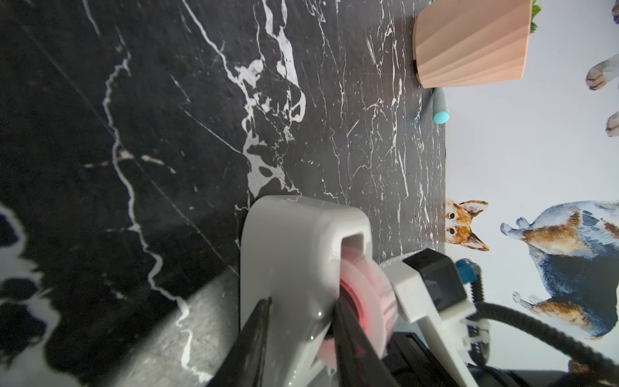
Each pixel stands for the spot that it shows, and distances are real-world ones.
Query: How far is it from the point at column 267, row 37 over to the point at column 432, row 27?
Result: Around 29.6 cm.
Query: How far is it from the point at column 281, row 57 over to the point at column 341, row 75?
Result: Around 6.9 cm.
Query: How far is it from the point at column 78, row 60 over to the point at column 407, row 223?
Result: Around 36.1 cm.
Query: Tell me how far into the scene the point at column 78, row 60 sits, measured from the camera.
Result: Around 6.7 cm.
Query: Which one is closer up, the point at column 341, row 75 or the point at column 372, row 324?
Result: The point at column 372, row 324.
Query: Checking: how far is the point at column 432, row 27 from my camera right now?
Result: Around 29.8 cm.
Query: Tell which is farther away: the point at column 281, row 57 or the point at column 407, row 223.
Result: The point at column 407, row 223.
